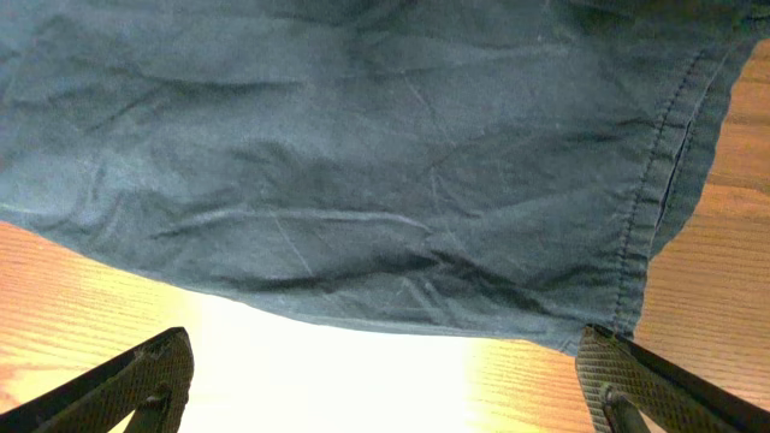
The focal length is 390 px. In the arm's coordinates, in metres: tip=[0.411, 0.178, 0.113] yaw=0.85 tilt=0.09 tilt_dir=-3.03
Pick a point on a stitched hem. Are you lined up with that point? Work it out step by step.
Stitched hem: pixel (657, 179)
Where the gripper would land: (397, 198)
Error right in the picture ≈ 0.128 m
Error up in the picture ≈ 0.014 m
Picture right, in the arm's axes = (cos(yaw), sin(yaw)) = (cos(0.85), sin(0.85)) = (0.660, 0.751)
Picture up, in the arm's axes = (-sin(yaw), cos(yaw)) = (-0.751, 0.660)
Move = error right × picture right + error up × picture up = 0.128 × (0.660, 0.751) + 0.014 × (-0.751, 0.660) = (0.074, 0.105) m
Target = tip + move = (0.411, 0.178) + (0.074, 0.105) = (0.485, 0.283) m
Length of the move = √(0.074² + 0.105²) = 0.128 m
Lined up (within 0.02 m)? 0.128 ≥ 0.02, so no
